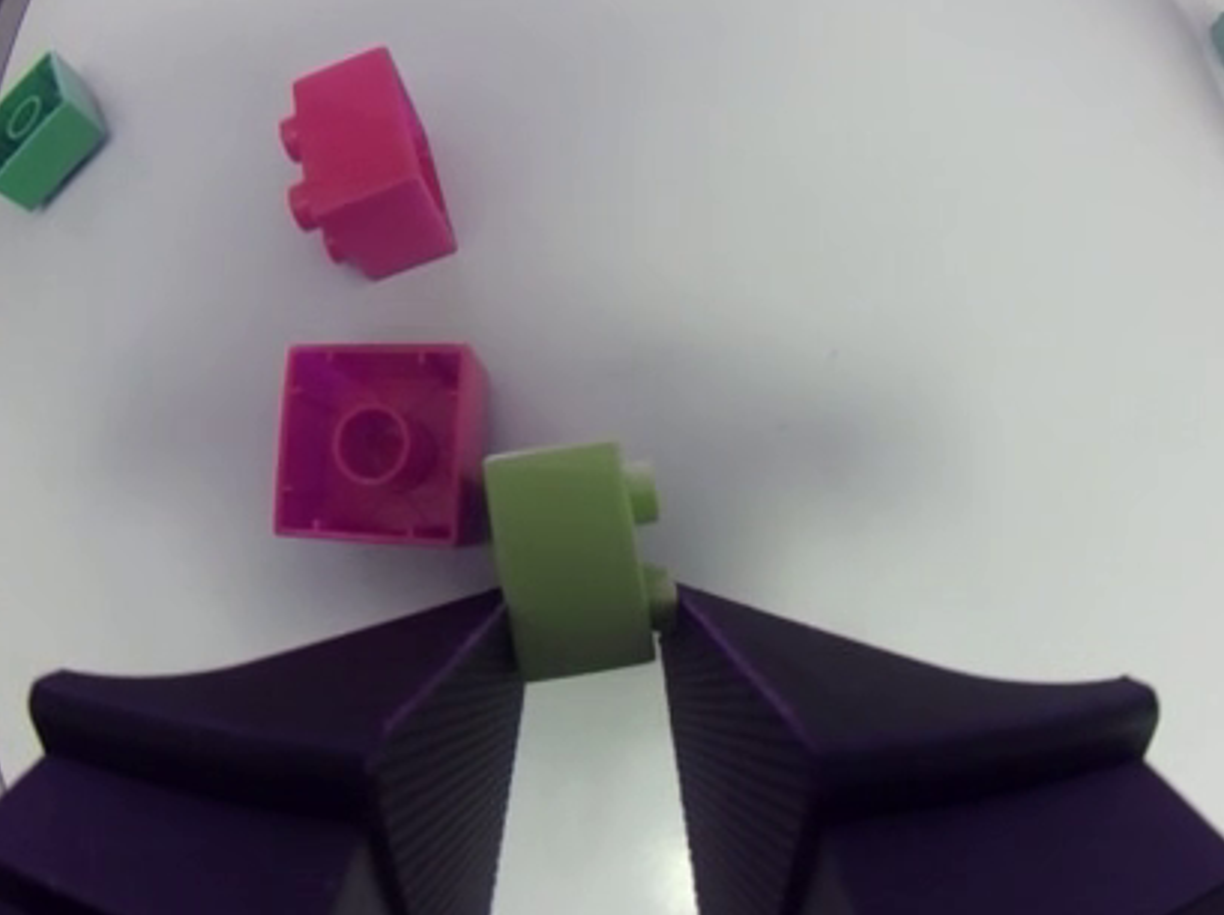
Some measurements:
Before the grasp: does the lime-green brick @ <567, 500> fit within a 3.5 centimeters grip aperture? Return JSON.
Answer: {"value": true}
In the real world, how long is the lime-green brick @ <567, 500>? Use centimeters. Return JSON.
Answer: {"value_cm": 3.2}
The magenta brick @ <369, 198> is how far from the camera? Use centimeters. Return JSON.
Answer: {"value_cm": 10.2}
